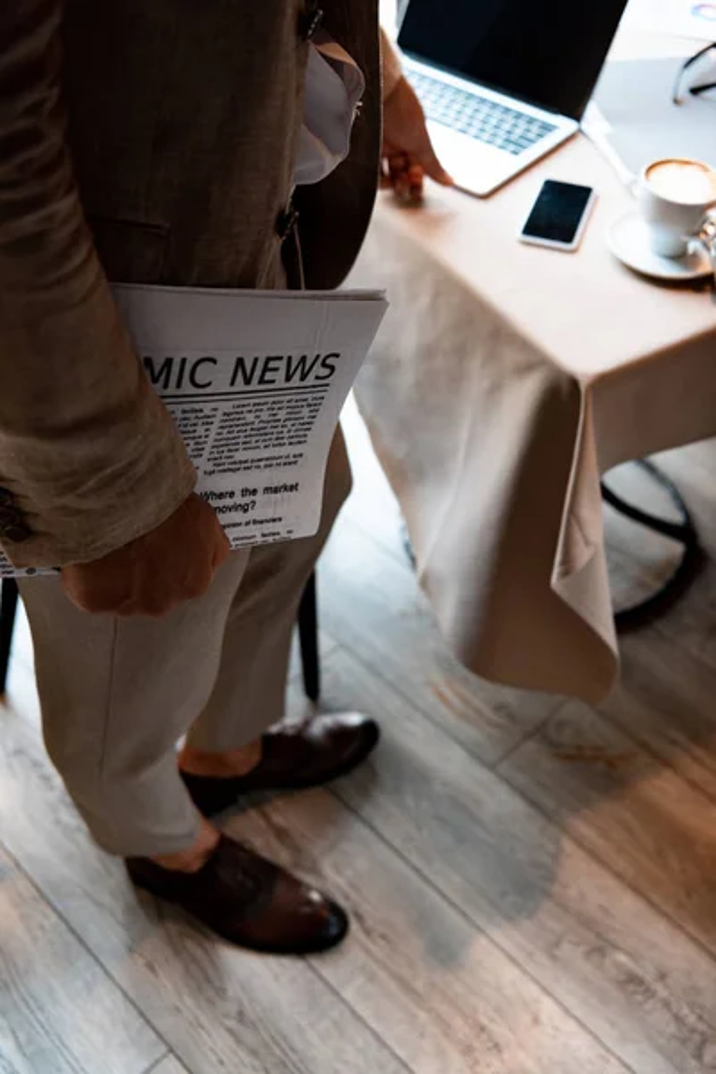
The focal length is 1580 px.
### Would a 0.4 feet slot accommodate the smartphone widthwise?
yes

